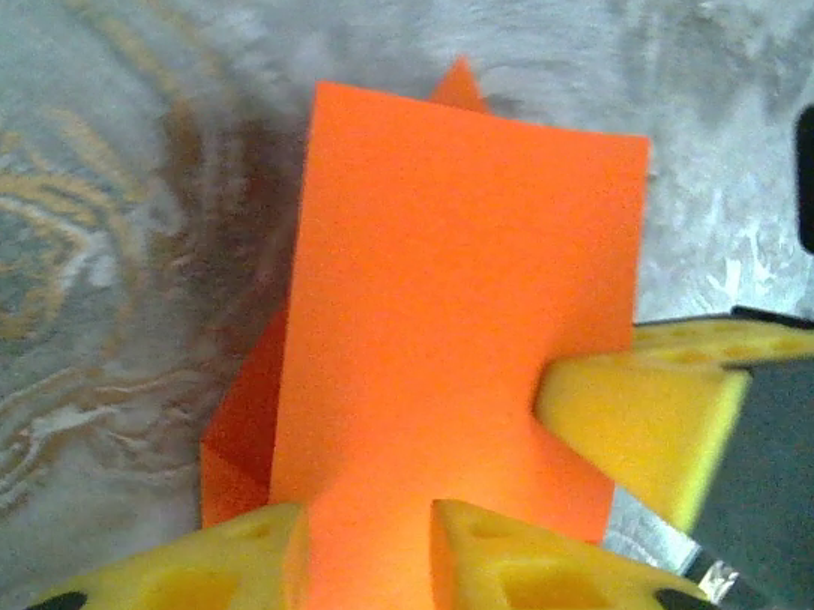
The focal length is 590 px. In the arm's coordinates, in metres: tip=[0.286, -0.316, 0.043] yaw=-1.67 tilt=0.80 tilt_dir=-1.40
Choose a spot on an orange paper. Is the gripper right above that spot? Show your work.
Orange paper: pixel (468, 240)
Spot straight below the gripper: (324, 508)
Error right in the image ~ 0.034 m
Error up in the image ~ 0.043 m
Image right, in the arm's axes = (cos(yaw), sin(yaw)) = (cos(-1.67), sin(-1.67)) = (-0.099, -0.995)
Image up, in the arm's axes = (-sin(yaw), cos(yaw)) = (0.995, -0.099)
Move = error right * image right + error up * image up = 0.034 * (-0.099, -0.995) + 0.043 * (0.995, -0.099) = (0.039, -0.038) m
Goal = tip + move = (0.286, -0.316) + (0.039, -0.038) = (0.325, -0.354) m
Distance to move = sqrt(0.039**2 + (-0.038)**2) = 0.054 m
Lined up (within 0.02 m)? 0.054 >= 0.02, so no
